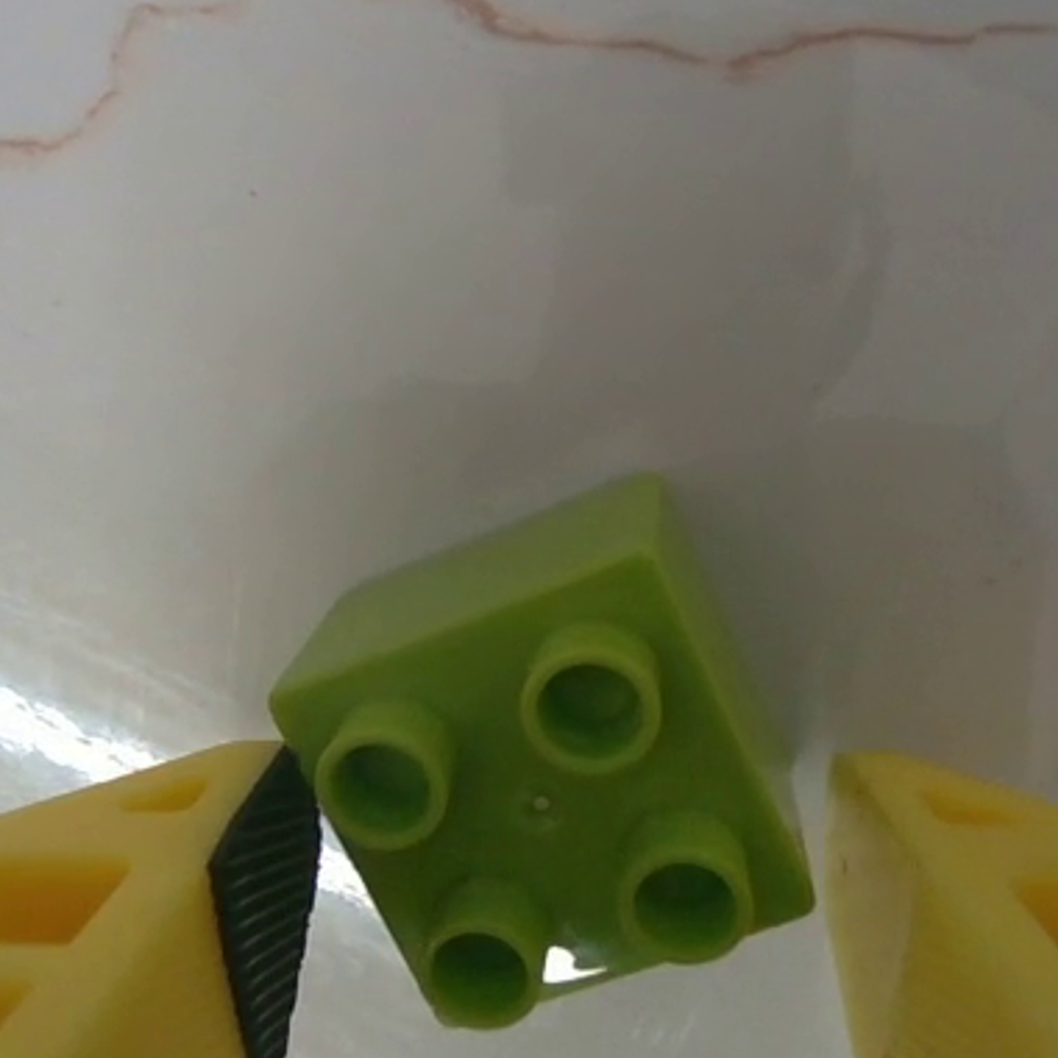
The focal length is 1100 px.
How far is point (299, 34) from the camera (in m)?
0.089
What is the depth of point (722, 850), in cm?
7.7
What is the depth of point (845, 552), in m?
0.094
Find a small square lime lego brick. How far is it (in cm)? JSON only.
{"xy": [522, 716], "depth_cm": 7.6}
